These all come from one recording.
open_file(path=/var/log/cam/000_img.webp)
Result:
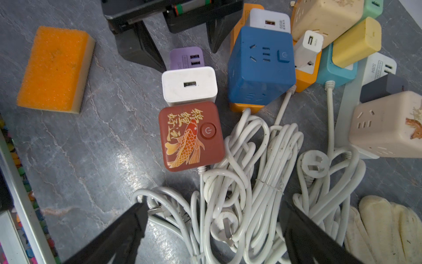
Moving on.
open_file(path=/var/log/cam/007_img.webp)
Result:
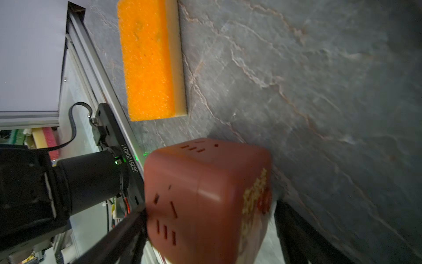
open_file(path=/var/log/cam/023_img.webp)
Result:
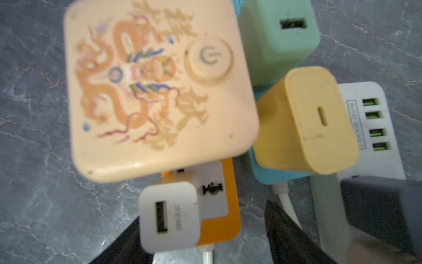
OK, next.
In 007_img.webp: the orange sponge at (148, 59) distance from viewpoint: 12.5 cm
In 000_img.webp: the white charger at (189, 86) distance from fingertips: 10.4 cm
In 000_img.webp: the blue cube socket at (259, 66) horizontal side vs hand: right
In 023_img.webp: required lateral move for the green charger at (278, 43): right
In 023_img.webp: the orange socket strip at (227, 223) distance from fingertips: 1.1 cm
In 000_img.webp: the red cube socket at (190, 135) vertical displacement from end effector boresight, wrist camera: up: 2.4 cm
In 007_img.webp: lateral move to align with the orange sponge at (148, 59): left: 5.4 cm
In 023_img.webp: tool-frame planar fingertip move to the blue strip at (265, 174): right: 3.6 cm / up: 1.8 cm
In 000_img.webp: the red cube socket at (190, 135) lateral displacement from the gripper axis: left: 1.9 cm
